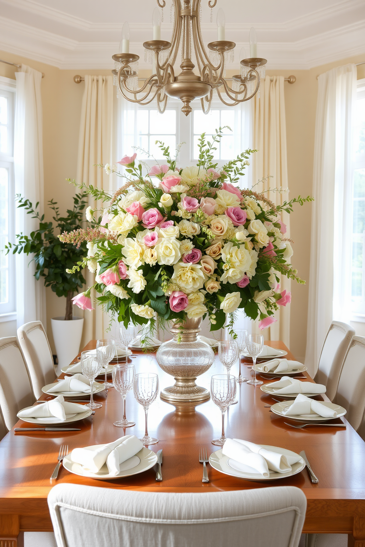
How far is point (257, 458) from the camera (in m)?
1.247
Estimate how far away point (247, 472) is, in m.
1.244
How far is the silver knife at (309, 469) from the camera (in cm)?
124.3
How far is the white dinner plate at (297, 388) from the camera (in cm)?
187.7
